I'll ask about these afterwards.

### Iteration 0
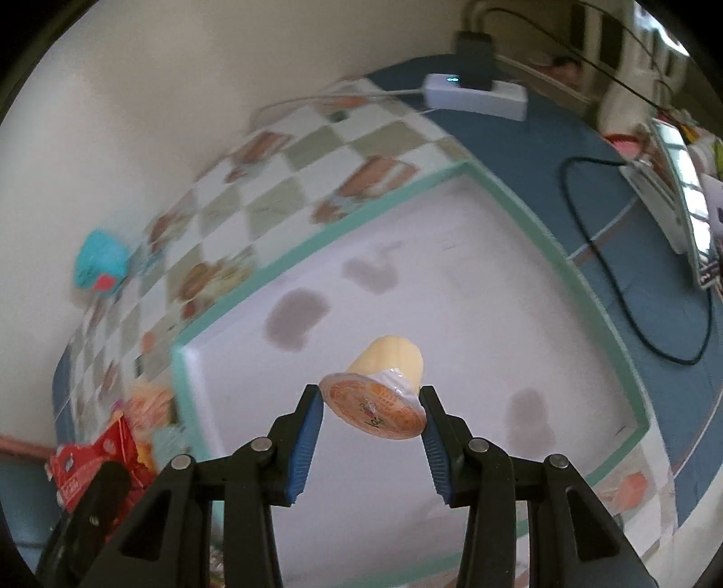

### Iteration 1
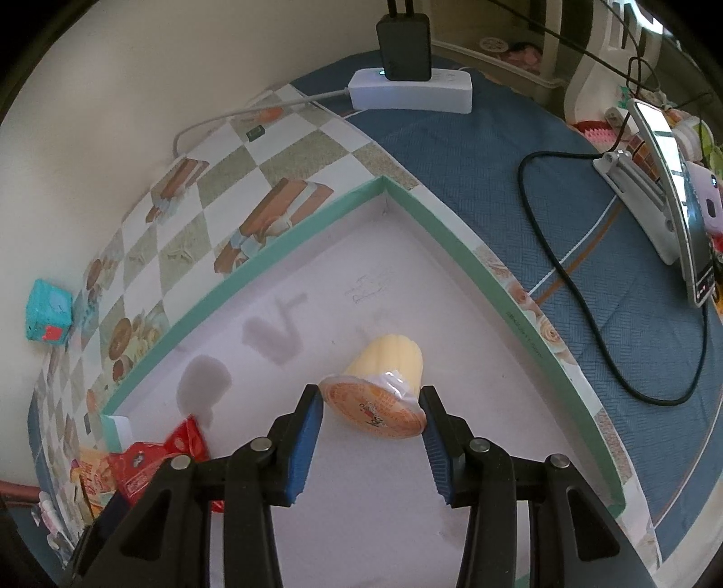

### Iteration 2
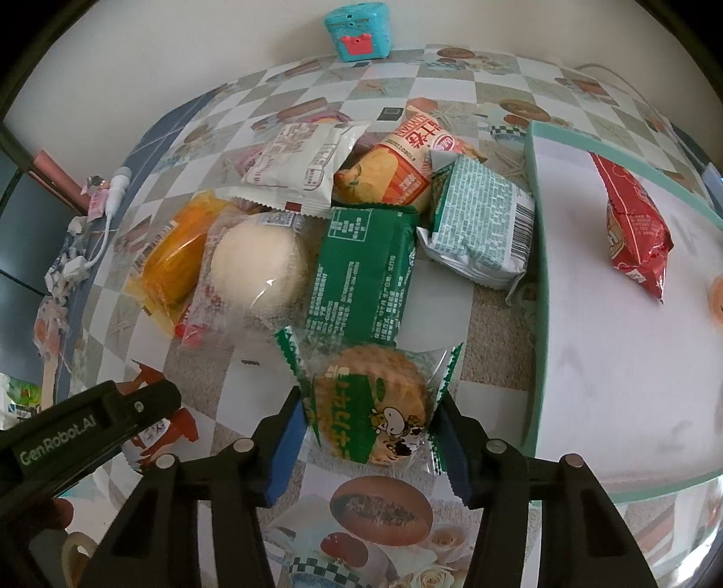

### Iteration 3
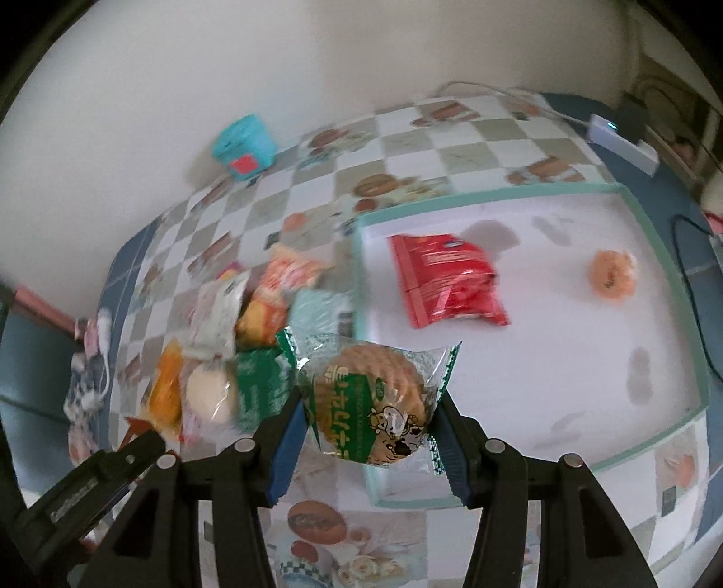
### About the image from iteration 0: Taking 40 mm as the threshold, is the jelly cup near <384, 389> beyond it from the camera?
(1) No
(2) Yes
(2) Yes

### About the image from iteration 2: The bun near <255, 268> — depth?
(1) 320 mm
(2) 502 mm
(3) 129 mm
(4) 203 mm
(3) 129 mm

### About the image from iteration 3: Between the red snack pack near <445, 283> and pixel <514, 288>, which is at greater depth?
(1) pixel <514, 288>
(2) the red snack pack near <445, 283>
(1) pixel <514, 288>

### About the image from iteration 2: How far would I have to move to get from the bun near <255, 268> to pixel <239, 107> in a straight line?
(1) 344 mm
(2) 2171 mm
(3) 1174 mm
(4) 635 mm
(1) 344 mm

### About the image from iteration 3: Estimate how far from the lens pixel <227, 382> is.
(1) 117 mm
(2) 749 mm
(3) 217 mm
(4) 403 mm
(3) 217 mm

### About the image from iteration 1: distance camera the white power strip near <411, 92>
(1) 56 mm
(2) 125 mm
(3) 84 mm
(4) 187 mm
(4) 187 mm

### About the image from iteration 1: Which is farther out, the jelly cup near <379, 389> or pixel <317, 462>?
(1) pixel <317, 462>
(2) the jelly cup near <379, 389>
(1) pixel <317, 462>

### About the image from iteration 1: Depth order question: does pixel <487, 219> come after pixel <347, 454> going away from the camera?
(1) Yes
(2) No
(1) Yes

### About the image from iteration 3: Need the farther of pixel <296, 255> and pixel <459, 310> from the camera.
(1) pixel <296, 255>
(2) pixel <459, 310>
(1) pixel <296, 255>

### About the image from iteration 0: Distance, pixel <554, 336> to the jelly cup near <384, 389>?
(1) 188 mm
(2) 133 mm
(2) 133 mm

